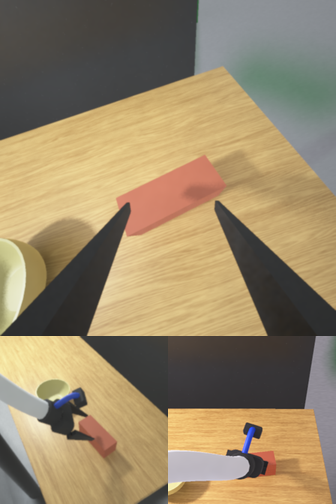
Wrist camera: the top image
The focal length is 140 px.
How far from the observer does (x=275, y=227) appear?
0.672ft

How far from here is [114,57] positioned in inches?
18.04

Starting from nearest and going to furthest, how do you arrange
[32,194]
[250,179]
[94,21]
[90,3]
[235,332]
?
[235,332], [250,179], [32,194], [90,3], [94,21]

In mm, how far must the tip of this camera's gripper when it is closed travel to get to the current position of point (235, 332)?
179

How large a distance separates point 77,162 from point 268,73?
1860mm

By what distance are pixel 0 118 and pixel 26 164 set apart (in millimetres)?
398

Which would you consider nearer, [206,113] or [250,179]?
[250,179]

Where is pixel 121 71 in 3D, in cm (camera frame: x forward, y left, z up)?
(50.0, 17.0, 34.9)

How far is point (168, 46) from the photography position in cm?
47.8

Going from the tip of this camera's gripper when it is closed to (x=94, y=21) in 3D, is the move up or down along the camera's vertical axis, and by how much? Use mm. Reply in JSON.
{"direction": "up", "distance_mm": 438}

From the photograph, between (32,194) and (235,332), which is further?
(32,194)

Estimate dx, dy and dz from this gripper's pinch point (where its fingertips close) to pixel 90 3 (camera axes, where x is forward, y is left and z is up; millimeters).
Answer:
(210, 199, 454)

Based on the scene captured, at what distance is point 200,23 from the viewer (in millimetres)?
1946

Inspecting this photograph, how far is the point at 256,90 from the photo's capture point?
4.276ft

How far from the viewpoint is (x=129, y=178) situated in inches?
10.60

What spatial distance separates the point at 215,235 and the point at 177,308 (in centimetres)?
10.5

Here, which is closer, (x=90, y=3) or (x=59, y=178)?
(x=59, y=178)

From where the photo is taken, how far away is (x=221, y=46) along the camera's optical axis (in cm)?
166.2

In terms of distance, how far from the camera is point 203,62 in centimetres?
158.0

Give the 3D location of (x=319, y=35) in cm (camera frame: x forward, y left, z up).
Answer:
(151.2, -165.8, 145.4)

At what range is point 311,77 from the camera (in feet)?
4.203

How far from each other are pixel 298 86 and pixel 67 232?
1.909m

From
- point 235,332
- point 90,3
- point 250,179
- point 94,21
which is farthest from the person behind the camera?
point 94,21

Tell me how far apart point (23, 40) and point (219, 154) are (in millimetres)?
587

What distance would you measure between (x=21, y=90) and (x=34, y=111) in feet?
0.266

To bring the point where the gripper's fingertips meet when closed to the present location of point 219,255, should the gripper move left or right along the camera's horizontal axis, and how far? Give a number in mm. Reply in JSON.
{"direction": "right", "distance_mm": 71}

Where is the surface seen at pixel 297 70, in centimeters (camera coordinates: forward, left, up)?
(134.1, -125.5, 94.6)
